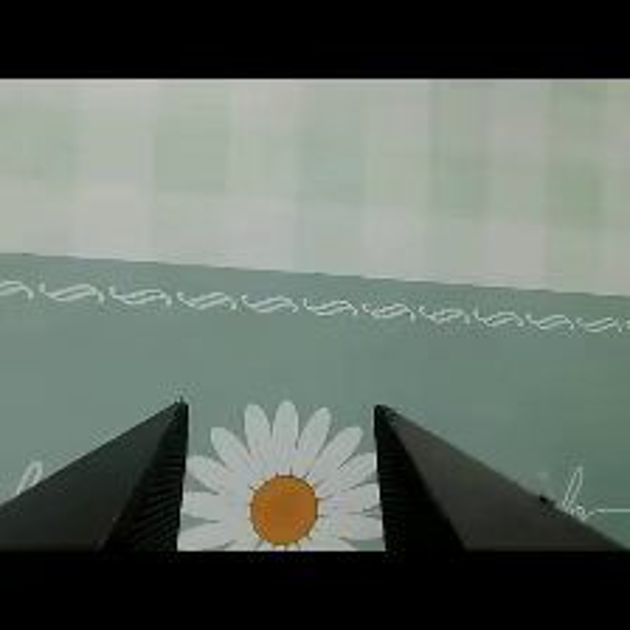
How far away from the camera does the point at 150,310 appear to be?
35.1cm

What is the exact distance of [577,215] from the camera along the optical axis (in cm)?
40.8

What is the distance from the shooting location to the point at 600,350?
0.410 metres

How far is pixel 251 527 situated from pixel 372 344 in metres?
0.119

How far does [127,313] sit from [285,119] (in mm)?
135

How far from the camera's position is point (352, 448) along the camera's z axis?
0.373 meters

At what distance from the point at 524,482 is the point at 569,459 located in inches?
1.26

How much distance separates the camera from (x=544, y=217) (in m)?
0.403

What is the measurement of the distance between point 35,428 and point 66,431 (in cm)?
1.5

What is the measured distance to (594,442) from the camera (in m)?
0.406

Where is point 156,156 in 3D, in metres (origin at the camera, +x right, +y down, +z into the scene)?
(-0.072, -0.089, 0.354)

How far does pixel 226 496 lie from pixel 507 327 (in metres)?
0.188

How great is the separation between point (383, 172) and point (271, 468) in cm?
17.5

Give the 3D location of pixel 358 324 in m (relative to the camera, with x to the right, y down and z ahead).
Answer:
(0.036, -0.001, 0.376)

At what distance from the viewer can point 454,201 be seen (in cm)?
39.0

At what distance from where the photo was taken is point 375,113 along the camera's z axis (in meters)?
0.380

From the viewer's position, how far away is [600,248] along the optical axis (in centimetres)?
41.1

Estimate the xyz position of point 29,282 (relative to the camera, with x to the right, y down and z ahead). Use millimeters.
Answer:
(-133, -22, 339)
